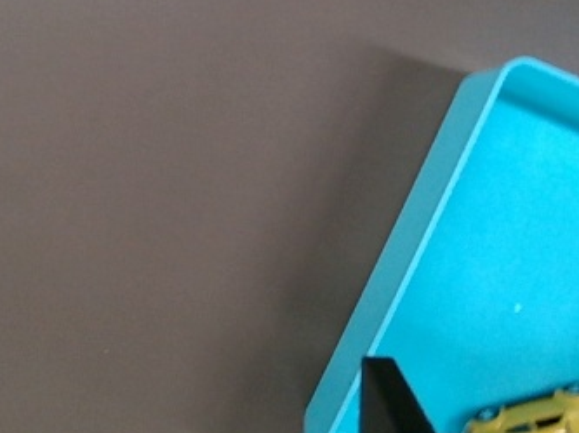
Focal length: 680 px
What direction, left or right, puts the gripper in line with the yellow beetle car?

The answer is right.

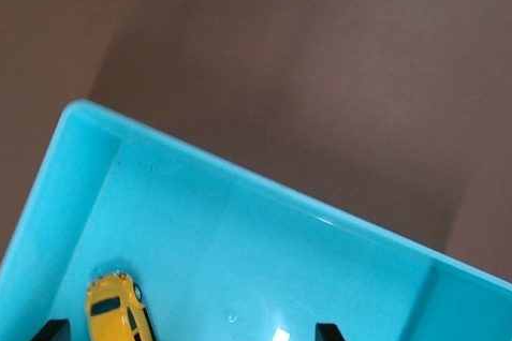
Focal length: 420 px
What direction, left or right, puts the gripper in line with the yellow beetle car?

The answer is left.

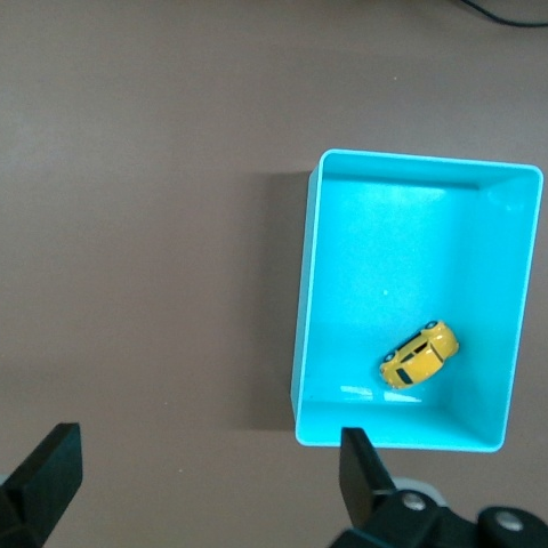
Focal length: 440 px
What direction, left or right, puts the gripper in line with the yellow beetle car?

The answer is right.

